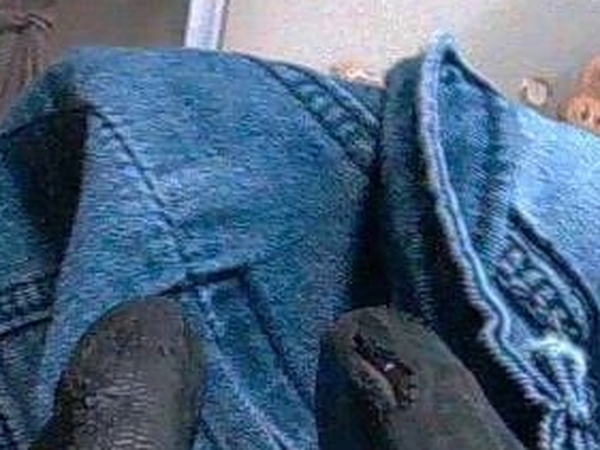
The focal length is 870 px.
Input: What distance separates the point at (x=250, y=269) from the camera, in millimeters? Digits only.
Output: 137
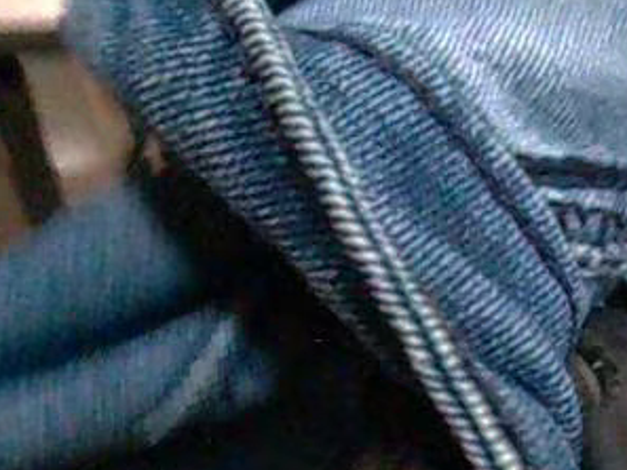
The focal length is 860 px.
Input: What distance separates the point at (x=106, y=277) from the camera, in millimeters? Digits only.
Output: 74
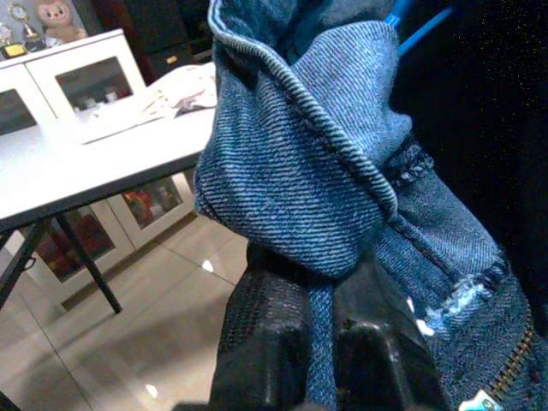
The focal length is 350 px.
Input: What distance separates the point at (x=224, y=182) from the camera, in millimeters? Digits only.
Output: 67
